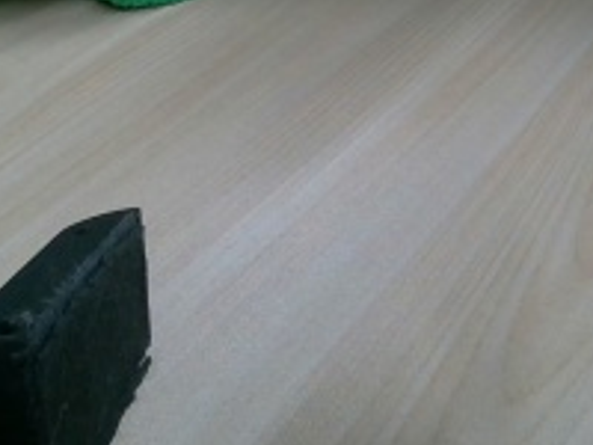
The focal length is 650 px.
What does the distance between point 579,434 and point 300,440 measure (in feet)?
0.201

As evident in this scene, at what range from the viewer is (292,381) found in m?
0.146

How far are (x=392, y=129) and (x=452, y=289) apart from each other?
56mm

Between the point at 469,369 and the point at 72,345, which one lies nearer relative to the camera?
the point at 72,345

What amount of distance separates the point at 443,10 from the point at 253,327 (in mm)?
139

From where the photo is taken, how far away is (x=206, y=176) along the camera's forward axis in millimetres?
180

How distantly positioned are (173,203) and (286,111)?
4.6 cm

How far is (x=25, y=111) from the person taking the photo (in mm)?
192

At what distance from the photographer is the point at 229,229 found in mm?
169

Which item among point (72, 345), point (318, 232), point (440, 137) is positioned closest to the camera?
point (72, 345)

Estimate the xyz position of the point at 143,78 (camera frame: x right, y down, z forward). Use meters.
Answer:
(-0.047, -0.045, 0.201)

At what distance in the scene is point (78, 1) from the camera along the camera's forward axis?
0.730ft

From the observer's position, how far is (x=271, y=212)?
173mm

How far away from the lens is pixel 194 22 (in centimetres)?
21.8

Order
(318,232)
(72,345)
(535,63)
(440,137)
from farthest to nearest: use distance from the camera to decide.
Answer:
(535,63), (440,137), (318,232), (72,345)

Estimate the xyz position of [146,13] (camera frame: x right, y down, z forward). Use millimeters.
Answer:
(-51, -72, 220)

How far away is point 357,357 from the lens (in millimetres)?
149

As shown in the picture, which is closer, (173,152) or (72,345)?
(72,345)

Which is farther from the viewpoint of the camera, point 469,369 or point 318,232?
point 318,232

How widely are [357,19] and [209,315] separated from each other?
0.122 metres

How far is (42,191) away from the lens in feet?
0.573

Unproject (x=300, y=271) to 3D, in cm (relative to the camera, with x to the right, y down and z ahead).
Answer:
(0.1, 1.2, 16.3)

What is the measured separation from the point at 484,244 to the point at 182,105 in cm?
9.7
